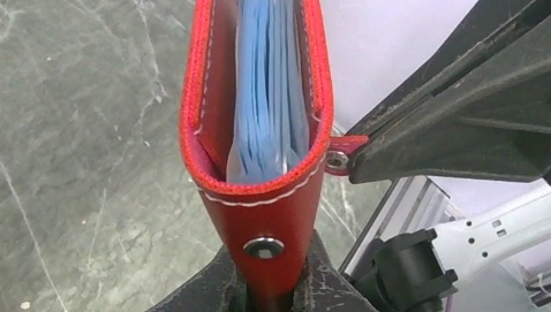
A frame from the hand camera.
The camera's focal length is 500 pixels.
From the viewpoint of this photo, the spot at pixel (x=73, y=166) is 0.544 metres away.
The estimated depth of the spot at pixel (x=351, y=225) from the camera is 0.684 metres.
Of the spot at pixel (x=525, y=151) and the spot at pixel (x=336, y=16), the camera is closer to the spot at pixel (x=525, y=151).
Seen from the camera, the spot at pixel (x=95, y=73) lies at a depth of 0.630 metres.
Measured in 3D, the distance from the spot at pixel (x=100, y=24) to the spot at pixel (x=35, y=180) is 0.258 metres.
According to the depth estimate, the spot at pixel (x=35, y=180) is 0.517 metres from the camera.
